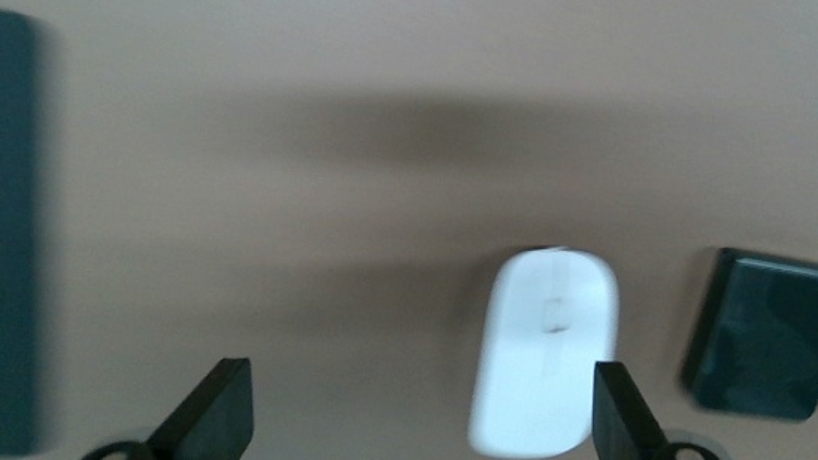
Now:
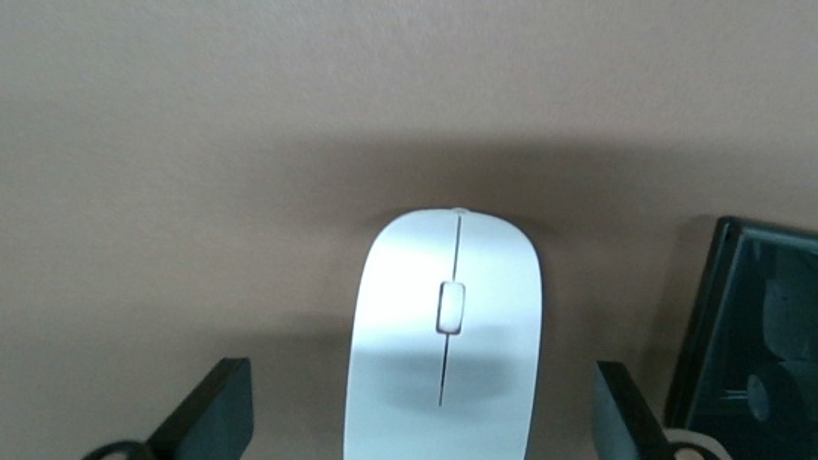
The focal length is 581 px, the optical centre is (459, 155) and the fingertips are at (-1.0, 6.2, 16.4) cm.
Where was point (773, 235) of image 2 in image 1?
[758, 263]
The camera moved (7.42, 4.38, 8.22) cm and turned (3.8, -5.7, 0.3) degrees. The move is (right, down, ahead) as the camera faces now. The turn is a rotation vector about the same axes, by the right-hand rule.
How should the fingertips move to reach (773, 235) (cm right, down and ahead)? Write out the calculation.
Match in image 1: (758, 263)
Lens distortion: small
Corrected for the turn = (758, 263) rotated by (-3.8, 5.7, -0.3) degrees = (841, 309)
Shift in y = 309 - 235 = 74 px
Pixels from centre = 309 - 155 = 154 px
Depth = (focal length · move down - pixels from centre · move ahead) / shift = (581 · 4.38 - 154 · 8.22) / 74 = (2544.78 - 1265.88) / 74 = 1278.9 / 74 = 17.3 cm
Right of the camera = (x - centre x) · depth / focal length = (773 - 459) · 17.3 / 581 = 9.3 cm
Down from the camera = (y - centre y) · depth / focal length = (235 - 155) · 17.3 / 581 = 2.4 cm
Offset = (right, down, depth) - fingertips = (9.3, 2.4, 17.3) - (-1.0, 6.2, 16.4) = (10.3, -3.8, 0.9) cm
Between the fingers? no
